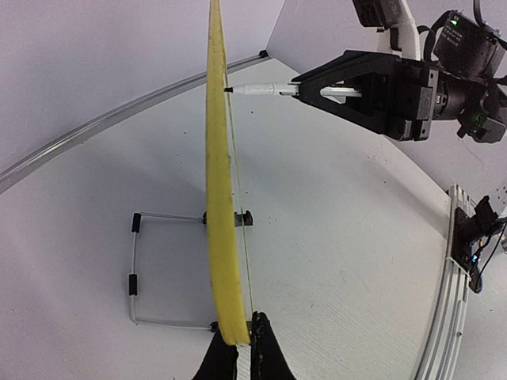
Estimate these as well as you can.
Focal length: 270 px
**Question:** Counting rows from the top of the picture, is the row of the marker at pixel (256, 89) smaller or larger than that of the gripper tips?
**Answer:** Smaller.

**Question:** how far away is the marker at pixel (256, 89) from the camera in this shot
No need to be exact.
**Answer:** 0.18 m.

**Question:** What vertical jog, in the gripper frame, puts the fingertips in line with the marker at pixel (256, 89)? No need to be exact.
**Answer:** Up 0.07 m.

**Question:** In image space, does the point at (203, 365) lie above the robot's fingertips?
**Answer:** No.

